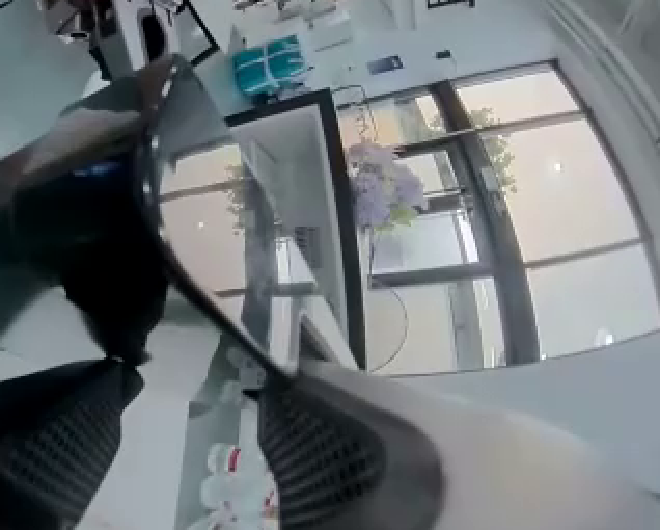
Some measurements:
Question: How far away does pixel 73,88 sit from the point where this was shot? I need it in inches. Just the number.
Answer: 40.1

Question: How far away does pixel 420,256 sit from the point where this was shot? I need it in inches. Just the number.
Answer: 142.9

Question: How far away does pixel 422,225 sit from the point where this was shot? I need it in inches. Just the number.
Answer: 146.5

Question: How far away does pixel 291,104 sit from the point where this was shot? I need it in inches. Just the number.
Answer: 16.7

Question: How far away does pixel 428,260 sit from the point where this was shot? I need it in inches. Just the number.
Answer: 141.9

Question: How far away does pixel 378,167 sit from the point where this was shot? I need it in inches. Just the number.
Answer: 18.2

